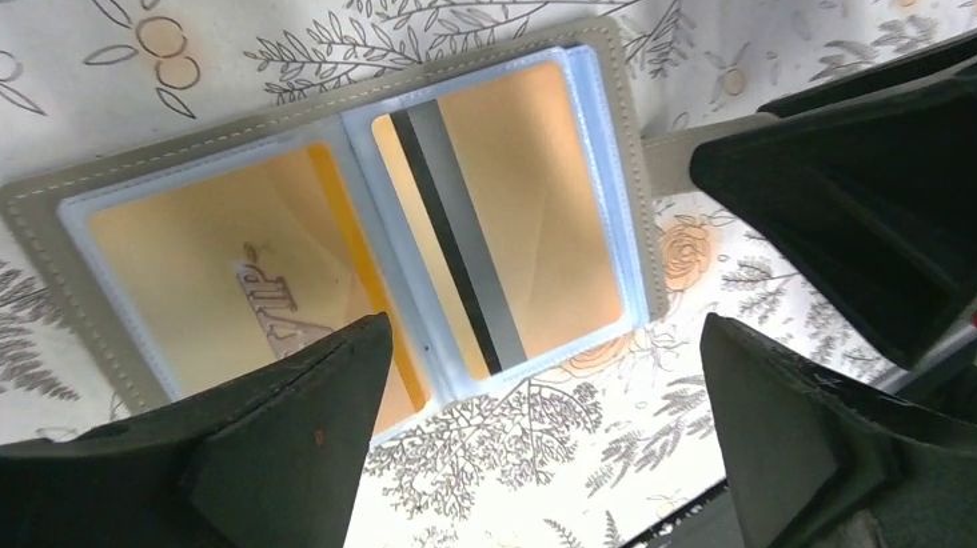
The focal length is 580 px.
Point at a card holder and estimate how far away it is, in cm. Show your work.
Position in the image: (427, 198)
Endpoints: (85, 341), (645, 179)
Span in the image = √((645 − 85)² + (341 − 179)²) = 583 px
Actual span ≈ 16.4 cm
Depth = focal length × actual span / span in the image = 580 × 16.4 / 583 = 16.3 cm
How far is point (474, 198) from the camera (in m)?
0.163
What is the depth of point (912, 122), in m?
0.123
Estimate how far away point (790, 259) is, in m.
0.154
